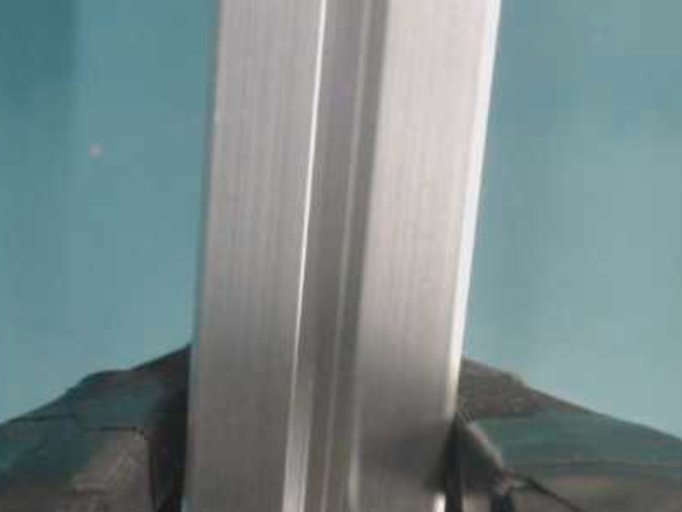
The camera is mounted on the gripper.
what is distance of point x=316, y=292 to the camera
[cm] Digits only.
11.7

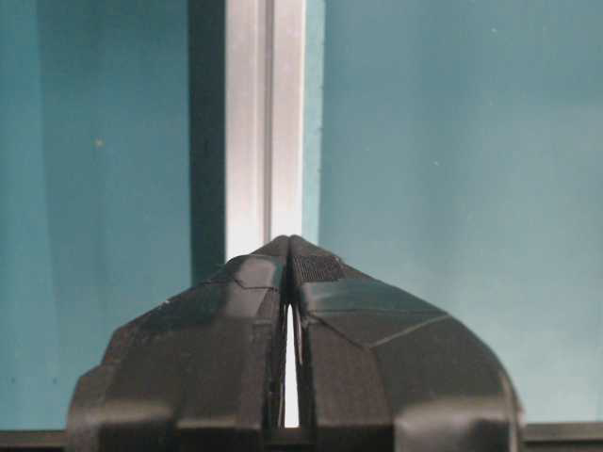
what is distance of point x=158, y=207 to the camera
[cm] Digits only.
27.8

